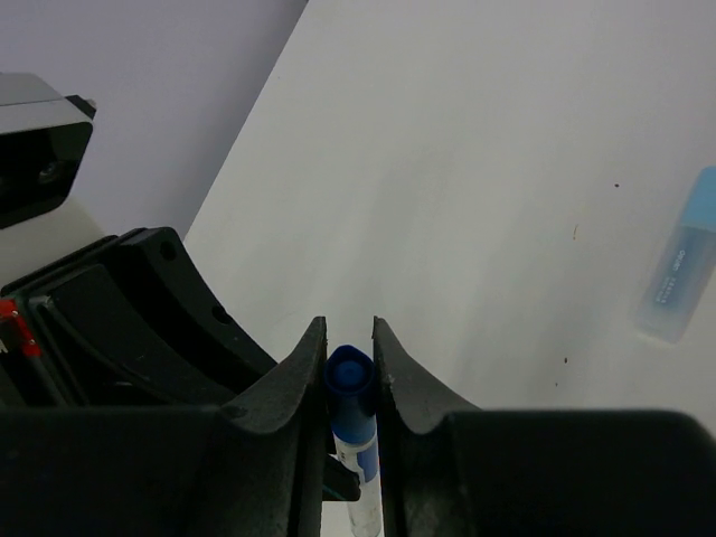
The actual distance between the spot at pixel column 411, row 326 and the dark blue cap at pixel column 349, row 386 is close to 10.2 inches.
Seen from the camera, the dark blue cap at pixel column 349, row 386 lies at a depth of 4.7 inches.
From the look of it, the spot at pixel column 273, row 375 is 3.8 inches from the camera.
